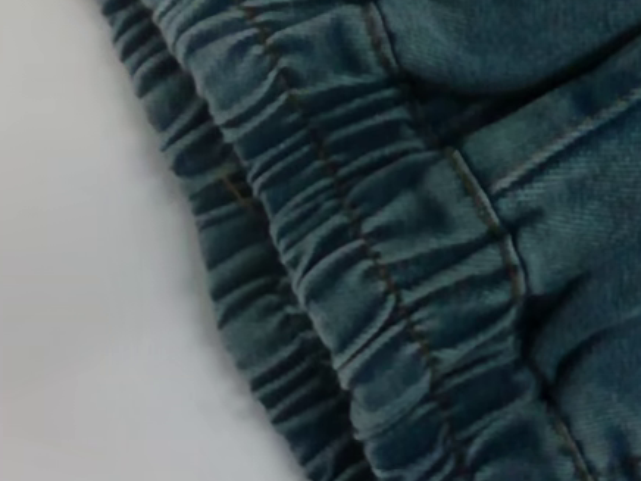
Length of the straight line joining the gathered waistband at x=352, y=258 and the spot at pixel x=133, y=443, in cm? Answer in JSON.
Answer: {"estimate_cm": 6.8}
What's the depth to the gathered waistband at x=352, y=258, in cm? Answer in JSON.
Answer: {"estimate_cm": 19.4}
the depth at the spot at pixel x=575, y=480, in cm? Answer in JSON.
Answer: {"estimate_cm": 19.4}
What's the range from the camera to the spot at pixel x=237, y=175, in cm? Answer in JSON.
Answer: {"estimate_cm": 21.2}
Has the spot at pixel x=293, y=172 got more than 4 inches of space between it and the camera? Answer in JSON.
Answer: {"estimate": true}
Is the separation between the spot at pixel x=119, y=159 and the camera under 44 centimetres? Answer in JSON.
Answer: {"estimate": true}
